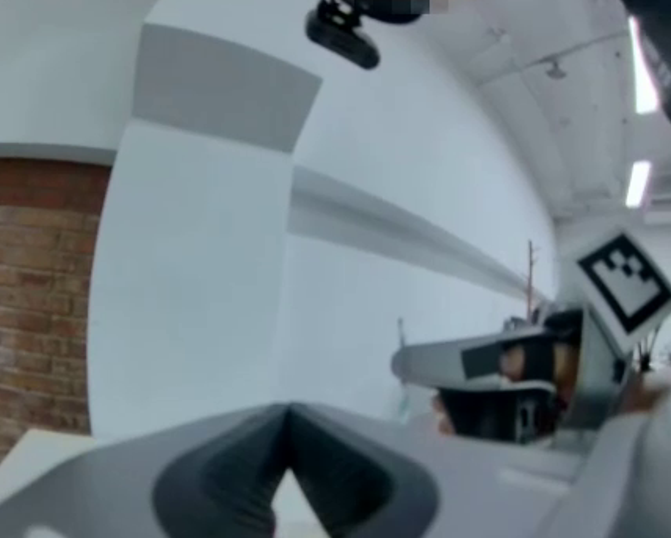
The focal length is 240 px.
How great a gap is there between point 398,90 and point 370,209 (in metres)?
0.608

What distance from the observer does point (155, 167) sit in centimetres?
37.7

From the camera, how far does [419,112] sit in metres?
1.021

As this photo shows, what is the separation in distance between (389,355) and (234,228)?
0.839 metres

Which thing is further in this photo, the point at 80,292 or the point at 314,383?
the point at 314,383

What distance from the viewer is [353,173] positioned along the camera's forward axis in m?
0.717

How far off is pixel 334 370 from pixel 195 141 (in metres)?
0.828

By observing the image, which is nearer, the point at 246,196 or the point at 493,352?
the point at 493,352

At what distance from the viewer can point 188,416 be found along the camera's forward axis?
38.4 centimetres

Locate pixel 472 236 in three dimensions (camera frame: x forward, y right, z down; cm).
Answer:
(119.9, 71.9, -17.5)

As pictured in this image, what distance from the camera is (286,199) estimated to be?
547 mm

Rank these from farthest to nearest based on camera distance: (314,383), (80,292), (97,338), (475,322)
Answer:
(475,322) → (314,383) → (80,292) → (97,338)

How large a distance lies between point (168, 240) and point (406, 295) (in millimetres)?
963

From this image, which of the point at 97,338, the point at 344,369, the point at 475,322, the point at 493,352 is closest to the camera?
the point at 493,352

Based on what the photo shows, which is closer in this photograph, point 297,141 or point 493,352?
point 493,352

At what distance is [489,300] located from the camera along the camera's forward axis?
5.627 feet

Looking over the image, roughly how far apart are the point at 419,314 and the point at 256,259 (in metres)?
0.895

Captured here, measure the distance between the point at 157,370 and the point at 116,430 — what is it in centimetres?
17.5

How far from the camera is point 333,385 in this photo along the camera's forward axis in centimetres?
82.1

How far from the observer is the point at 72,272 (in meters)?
0.373

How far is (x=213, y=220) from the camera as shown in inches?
17.58

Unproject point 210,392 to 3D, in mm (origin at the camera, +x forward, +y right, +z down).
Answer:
(418, -259, 269)

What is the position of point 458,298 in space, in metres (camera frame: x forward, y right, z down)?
(1.388, 0.744, 0.169)
